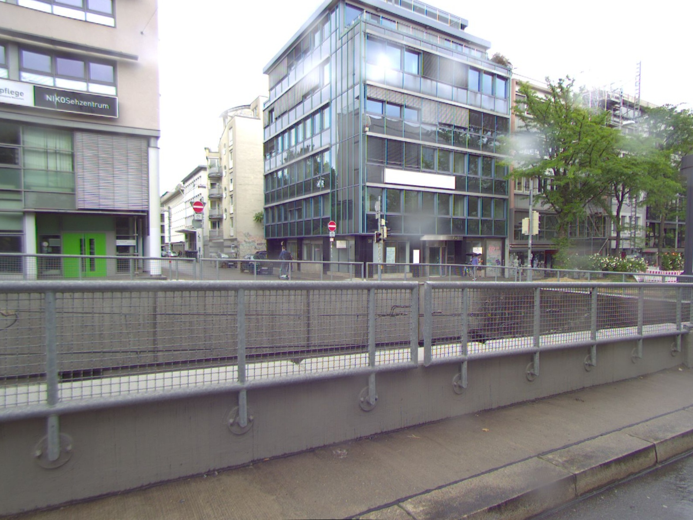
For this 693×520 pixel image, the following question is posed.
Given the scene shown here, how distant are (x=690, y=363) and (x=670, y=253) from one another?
4362 cm

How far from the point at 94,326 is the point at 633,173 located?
120 ft

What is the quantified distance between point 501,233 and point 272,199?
67.6ft

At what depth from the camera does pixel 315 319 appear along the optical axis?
39.3 feet

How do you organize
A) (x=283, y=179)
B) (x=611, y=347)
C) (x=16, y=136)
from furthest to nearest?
1. (x=283, y=179)
2. (x=16, y=136)
3. (x=611, y=347)

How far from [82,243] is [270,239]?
75.5 ft

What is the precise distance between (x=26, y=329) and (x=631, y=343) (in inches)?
414

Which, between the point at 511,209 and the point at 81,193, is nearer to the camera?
the point at 81,193

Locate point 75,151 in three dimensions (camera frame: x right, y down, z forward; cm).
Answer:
(-1229, -475, 1914)

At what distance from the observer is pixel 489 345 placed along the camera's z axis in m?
16.0

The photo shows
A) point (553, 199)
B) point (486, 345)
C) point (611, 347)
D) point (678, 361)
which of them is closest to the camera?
point (611, 347)

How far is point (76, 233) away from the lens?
20444mm

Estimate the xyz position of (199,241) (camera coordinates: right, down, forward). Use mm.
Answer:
(-25034, -3016, 72174)

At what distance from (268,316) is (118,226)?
46.7 feet

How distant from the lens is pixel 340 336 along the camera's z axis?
12.5 metres

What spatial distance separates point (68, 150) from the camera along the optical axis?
19193 millimetres

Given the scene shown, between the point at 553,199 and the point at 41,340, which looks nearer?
the point at 41,340

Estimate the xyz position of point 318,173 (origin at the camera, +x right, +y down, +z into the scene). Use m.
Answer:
(-2.06, -6.19, 31.98)

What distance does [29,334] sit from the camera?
8.55 meters

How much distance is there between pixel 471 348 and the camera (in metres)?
15.9

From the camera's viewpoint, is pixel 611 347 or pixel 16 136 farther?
pixel 16 136

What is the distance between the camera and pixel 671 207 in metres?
43.8

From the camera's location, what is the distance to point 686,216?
1489 cm
